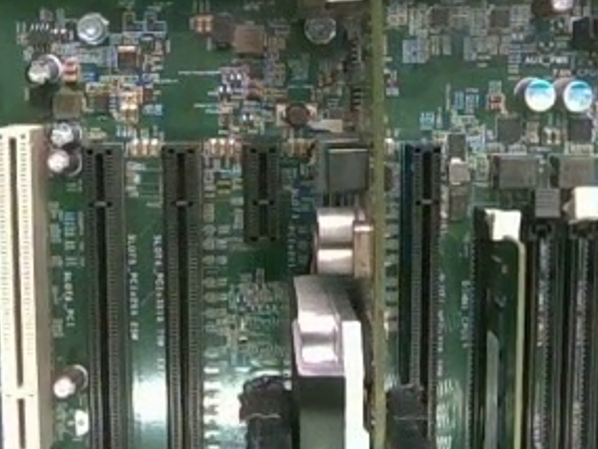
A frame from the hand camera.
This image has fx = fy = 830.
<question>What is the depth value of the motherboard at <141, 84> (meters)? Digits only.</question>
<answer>0.209</answer>
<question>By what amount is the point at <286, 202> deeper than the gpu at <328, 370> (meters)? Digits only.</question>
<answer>0.076</answer>
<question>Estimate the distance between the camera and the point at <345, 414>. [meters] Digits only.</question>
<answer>0.137</answer>
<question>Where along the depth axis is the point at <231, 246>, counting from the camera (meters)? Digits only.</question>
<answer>0.217</answer>
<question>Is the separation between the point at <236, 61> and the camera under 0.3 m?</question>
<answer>yes</answer>
